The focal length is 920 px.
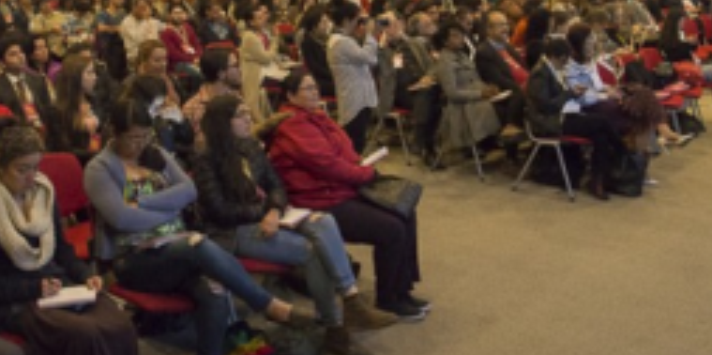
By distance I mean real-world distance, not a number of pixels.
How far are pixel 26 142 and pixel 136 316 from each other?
52.8 inches

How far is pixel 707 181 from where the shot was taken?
23.9ft

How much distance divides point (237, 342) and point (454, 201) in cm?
294

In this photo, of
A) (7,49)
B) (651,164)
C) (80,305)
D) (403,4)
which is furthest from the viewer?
(403,4)

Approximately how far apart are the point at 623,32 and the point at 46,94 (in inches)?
265

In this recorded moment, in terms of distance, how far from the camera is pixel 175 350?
14.8ft

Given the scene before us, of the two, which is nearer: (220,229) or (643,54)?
(220,229)

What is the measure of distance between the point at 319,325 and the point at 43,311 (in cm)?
148

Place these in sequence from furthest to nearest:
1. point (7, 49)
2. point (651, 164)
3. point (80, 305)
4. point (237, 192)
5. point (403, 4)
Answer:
point (403, 4) → point (651, 164) → point (7, 49) → point (237, 192) → point (80, 305)

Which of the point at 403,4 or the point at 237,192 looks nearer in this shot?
the point at 237,192

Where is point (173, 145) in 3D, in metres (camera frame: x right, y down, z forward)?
(-1.01, -0.18, 5.05)

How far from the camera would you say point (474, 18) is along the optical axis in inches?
376

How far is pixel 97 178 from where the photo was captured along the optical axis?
399 cm

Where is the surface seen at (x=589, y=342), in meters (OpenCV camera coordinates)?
(1.12, 0.78, 4.52)

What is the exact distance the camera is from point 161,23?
9.71m

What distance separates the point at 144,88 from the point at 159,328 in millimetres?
1274

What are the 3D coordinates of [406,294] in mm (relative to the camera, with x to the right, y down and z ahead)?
(257, 593, 4819)

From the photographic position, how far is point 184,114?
552 cm

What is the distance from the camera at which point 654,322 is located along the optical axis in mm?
4736

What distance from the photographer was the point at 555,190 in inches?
280

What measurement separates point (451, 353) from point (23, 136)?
219 cm

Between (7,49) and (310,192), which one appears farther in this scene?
(7,49)

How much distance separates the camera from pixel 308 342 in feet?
14.4
